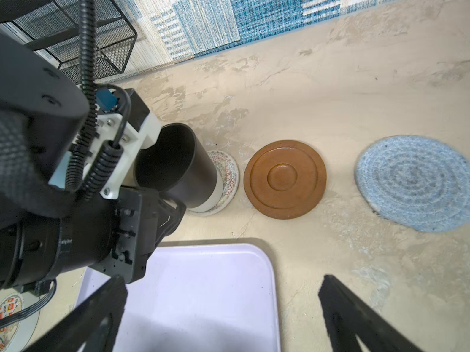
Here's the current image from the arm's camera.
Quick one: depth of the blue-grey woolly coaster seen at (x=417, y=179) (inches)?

Roughly 9in.

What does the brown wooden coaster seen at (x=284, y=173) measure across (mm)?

My estimate is 109mm.

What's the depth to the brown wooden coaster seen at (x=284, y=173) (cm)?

The depth is 28cm.

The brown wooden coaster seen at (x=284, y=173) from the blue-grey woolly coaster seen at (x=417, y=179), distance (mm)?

Just about 145mm.

